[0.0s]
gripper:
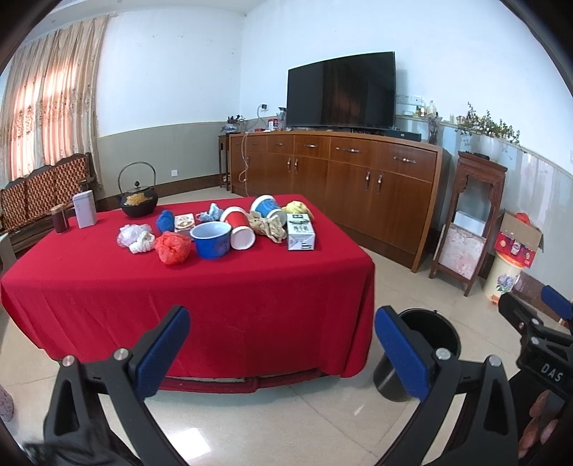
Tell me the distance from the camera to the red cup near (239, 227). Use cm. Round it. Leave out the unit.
43
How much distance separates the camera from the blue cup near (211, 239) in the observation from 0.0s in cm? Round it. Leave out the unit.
39
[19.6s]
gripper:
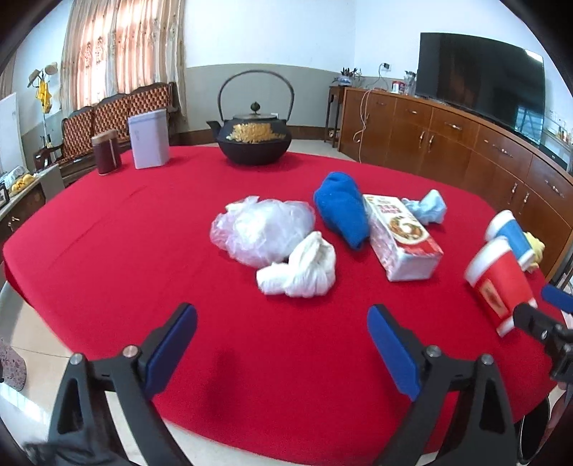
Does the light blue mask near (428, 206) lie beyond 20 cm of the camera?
yes
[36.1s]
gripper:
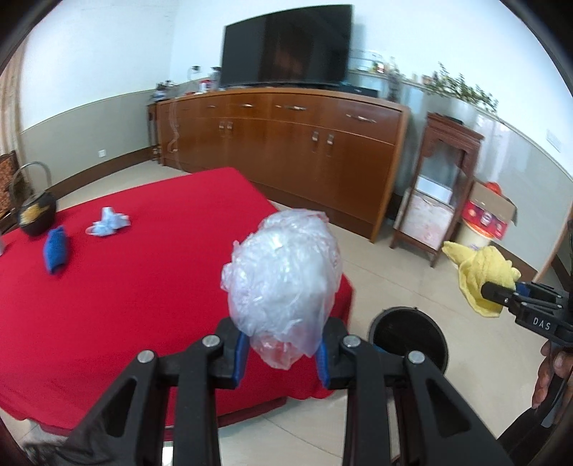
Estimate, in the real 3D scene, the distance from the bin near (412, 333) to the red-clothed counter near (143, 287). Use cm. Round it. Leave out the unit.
65
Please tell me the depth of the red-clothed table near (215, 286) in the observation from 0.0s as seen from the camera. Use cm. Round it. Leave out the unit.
37
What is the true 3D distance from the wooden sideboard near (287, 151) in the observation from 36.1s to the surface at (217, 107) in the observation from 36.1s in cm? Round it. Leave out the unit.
69
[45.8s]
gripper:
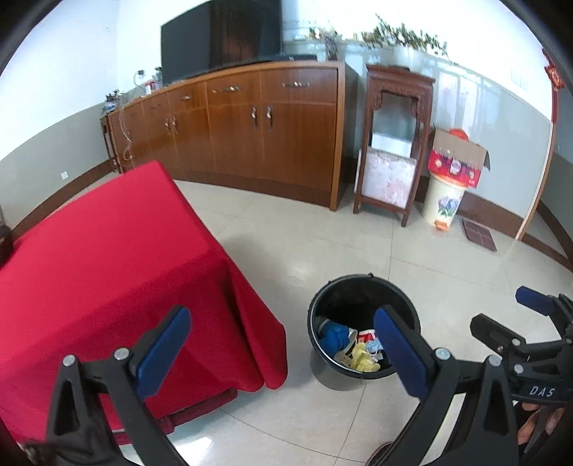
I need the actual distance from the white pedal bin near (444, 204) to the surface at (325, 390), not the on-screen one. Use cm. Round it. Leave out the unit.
108
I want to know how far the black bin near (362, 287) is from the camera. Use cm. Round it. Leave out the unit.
48
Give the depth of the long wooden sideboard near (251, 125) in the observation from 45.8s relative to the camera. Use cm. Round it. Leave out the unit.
104
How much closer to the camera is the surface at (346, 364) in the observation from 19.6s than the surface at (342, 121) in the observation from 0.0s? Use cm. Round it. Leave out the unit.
143
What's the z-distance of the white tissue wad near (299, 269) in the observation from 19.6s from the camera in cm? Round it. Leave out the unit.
15
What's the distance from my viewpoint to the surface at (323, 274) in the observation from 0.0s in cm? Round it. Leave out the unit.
41
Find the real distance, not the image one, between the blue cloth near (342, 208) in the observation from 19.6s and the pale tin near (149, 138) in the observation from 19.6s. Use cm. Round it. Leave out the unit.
42
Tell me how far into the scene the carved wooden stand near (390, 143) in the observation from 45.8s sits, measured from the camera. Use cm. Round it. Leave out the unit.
97
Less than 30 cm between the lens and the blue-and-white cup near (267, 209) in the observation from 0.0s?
no
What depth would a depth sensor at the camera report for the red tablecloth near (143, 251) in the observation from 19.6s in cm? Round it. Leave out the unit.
20
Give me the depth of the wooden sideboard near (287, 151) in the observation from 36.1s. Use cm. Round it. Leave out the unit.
123
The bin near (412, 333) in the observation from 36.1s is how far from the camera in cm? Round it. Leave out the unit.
51
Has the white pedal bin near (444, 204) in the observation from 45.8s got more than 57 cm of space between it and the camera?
yes
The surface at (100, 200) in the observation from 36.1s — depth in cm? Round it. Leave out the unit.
45
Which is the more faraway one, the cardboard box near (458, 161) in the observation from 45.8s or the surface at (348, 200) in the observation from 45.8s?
surface at (348, 200) in the observation from 45.8s
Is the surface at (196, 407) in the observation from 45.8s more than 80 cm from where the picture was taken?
no
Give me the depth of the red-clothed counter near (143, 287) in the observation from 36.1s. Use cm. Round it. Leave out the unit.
24
